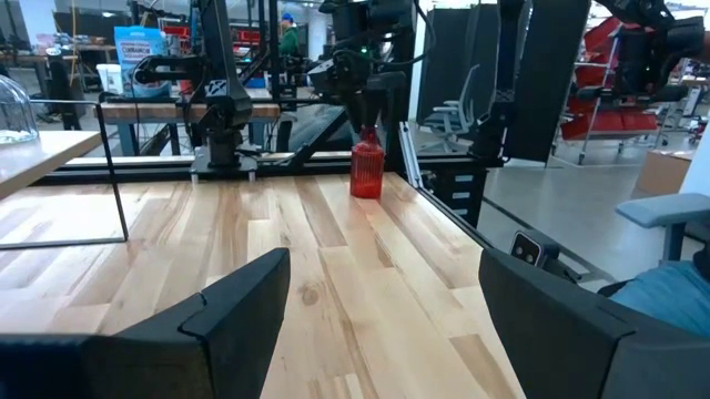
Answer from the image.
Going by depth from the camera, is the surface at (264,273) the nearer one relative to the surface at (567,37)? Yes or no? yes
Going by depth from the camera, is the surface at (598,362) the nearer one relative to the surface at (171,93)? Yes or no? yes
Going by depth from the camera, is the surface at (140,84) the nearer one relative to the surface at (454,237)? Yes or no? no
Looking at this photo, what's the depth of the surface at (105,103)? The camera is 1.58 meters from the surface at (105,103).
